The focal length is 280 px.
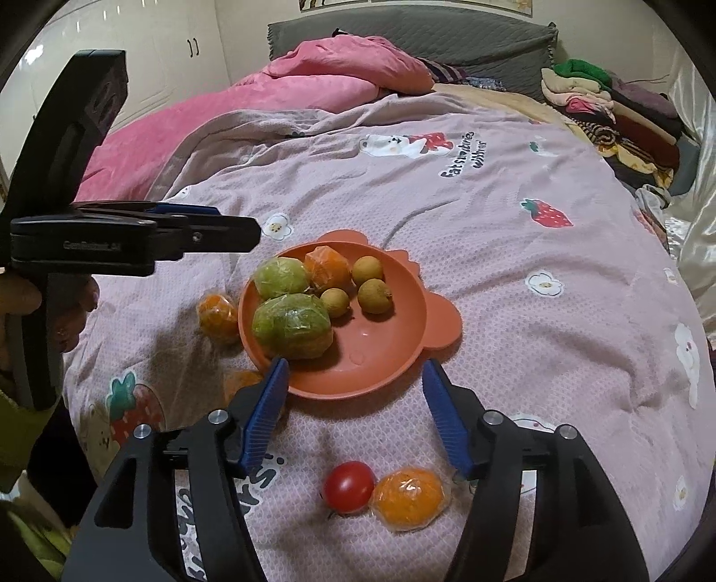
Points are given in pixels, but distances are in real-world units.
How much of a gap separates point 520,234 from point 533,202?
10.1 centimetres

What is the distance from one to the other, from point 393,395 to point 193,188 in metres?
0.388

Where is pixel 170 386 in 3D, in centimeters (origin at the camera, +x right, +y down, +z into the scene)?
(-15.0, 7.4, 17.7)

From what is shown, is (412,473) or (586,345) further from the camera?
(586,345)

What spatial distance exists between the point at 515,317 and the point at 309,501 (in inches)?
7.27

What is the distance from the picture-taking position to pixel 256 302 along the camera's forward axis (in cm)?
21.6

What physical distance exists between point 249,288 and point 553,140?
28.64 inches

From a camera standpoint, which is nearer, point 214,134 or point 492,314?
point 492,314

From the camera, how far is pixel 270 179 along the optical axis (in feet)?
1.083

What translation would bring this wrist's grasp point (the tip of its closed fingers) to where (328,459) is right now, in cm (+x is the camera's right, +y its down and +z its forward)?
(-1.7, 6.2, 1.4)

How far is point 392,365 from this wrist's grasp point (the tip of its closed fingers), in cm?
3.9

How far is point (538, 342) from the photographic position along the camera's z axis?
0.530 feet

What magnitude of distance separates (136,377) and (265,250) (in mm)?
176

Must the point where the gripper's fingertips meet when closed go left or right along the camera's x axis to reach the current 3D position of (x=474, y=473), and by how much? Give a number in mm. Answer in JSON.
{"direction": "right", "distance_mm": 32}

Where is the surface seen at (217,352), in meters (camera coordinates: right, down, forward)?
(-0.110, 0.046, 0.197)

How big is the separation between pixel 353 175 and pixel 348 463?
12.31 inches

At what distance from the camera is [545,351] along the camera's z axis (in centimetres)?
15.8

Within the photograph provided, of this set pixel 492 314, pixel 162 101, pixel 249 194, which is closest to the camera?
pixel 492 314

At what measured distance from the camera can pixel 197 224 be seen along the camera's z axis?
105 millimetres

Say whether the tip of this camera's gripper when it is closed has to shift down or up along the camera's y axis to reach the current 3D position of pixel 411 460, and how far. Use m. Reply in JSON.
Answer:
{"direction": "down", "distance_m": 0.058}

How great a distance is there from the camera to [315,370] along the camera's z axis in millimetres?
181

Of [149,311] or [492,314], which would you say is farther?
[149,311]

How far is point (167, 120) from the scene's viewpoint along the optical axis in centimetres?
36.7

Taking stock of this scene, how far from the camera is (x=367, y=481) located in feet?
0.402

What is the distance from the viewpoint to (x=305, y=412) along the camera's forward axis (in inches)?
6.35

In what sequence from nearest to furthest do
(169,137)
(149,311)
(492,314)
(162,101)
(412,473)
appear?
(412,473) → (492,314) → (149,311) → (169,137) → (162,101)

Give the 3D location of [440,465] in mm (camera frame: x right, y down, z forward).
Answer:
(49, 97, 129)
